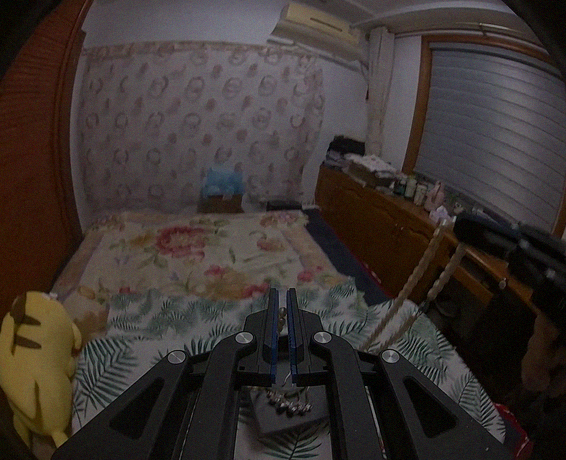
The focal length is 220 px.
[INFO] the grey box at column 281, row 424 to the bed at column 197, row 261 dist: 80 cm
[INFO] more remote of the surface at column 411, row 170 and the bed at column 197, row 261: the surface at column 411, row 170
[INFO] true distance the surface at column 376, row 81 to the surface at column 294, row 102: 87 cm
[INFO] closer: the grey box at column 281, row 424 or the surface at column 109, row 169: the grey box at column 281, row 424
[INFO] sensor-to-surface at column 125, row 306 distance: 58 cm
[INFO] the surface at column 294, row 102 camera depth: 174 cm
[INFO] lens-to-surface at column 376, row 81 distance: 157 cm
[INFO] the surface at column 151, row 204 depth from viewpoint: 174 cm
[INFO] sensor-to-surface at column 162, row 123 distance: 143 cm
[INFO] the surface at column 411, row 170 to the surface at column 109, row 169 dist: 273 cm
